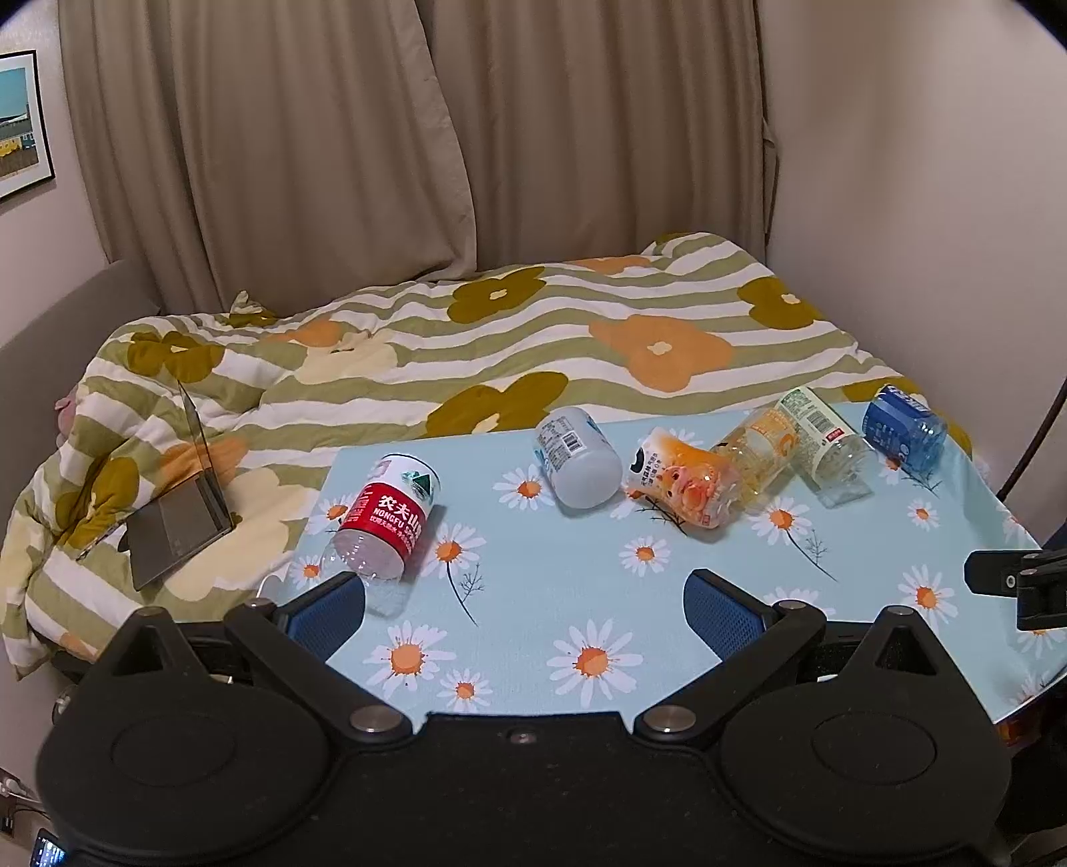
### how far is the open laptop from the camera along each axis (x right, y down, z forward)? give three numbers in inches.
(-25.7, 3.4, 30.9)

